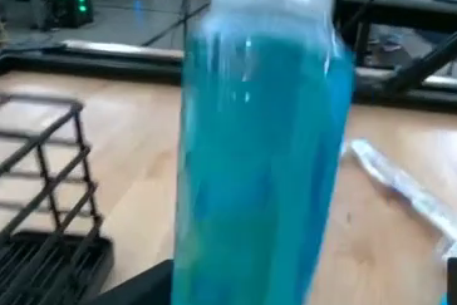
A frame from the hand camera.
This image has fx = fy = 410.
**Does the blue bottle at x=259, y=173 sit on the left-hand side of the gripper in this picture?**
yes

